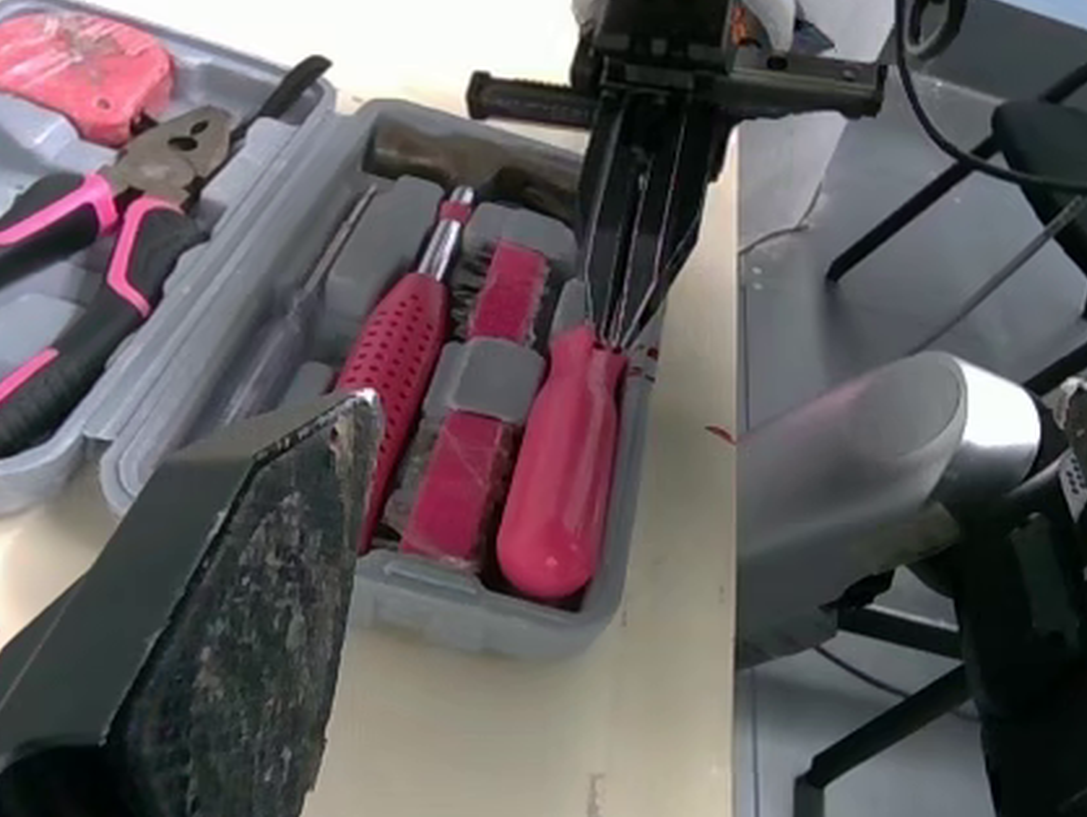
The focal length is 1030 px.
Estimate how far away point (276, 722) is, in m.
0.07
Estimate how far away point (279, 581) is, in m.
0.08
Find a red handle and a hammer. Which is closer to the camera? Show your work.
Red handle: at (563, 459), depth ≈ 24.5 cm
Hammer: at (479, 160), depth ≈ 34.4 cm
Comparison: 24.5 < 34.4
Closer: red handle
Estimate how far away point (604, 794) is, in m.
0.21
